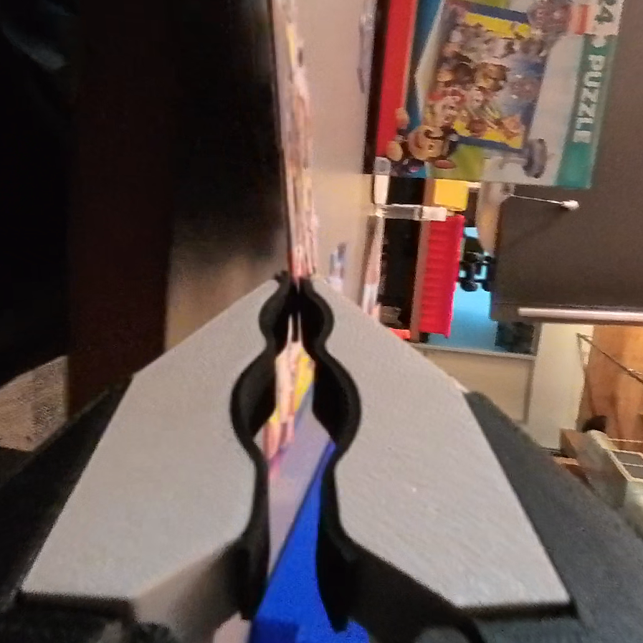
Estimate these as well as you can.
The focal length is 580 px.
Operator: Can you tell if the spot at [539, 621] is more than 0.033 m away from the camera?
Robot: yep
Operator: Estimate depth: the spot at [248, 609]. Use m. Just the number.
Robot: 0.079
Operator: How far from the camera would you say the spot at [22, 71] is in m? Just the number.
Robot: 0.176
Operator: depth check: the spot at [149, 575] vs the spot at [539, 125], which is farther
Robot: spot at [539, 125]
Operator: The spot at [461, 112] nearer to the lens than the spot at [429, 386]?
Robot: nope
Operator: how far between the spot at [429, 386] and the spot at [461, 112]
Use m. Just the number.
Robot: 0.507
